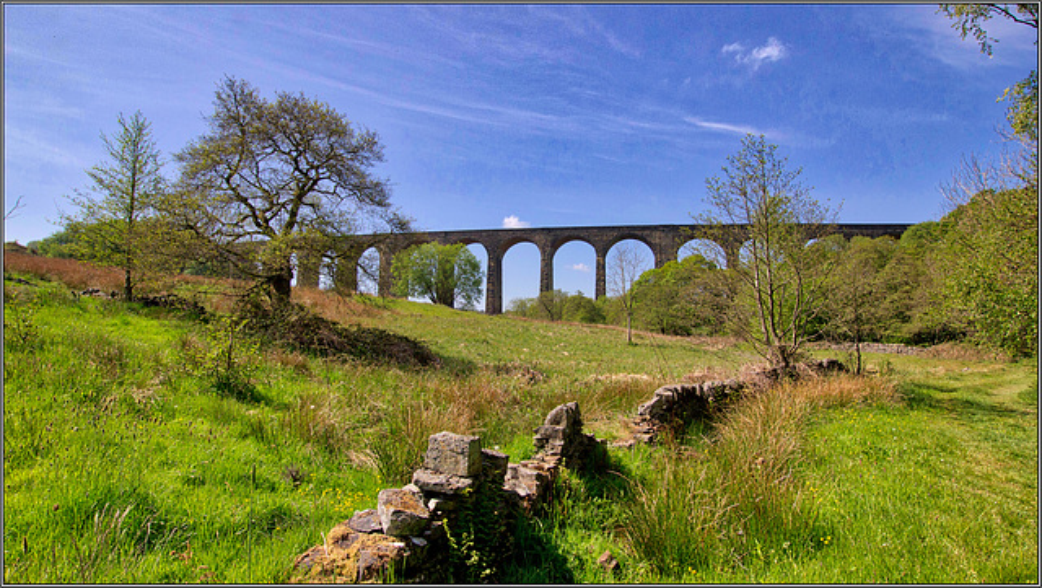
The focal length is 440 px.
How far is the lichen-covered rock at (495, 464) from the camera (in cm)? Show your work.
Edge pixels: (495, 450), (495, 483)
Real span ≈ 28.0 cm
Span in the image = 483 - 450 = 33 px
Distance from the camera = focal length * real span / span in the image = 440 * 28.0 / 33 = 373.3 cm
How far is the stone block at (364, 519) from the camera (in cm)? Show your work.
Edge pixels: (346, 522), (380, 522)
Real span ≈ 22.7 cm
Span in the image = 380 - 346 = 34 px
Distance from the camera = focal length * real span / span in the image = 440 * 22.7 / 34 = 293.8 cm
